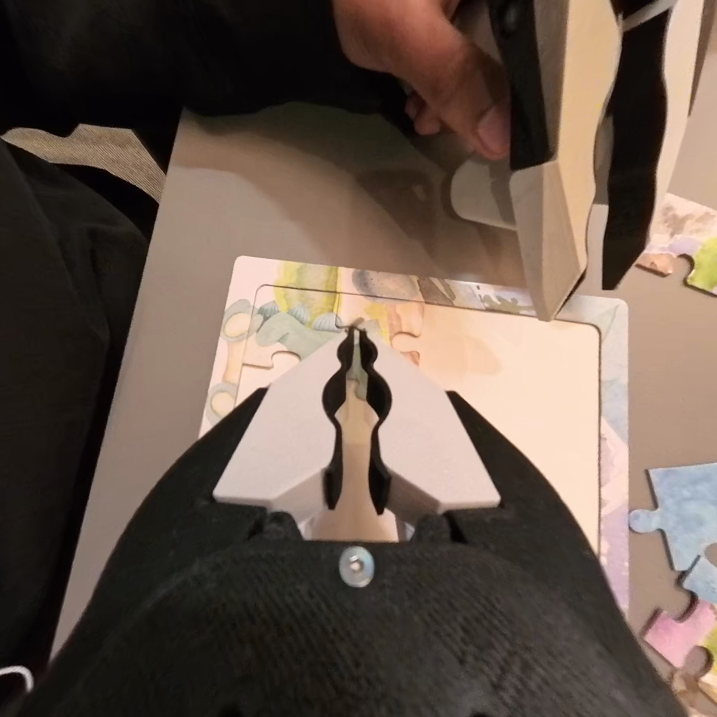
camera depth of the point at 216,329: 16.8 centimetres.
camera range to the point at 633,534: 14.4 centimetres.
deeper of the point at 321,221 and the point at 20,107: The point at 20,107.
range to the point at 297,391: 9.4 centimetres.
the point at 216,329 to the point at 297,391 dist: 9.9 centimetres.
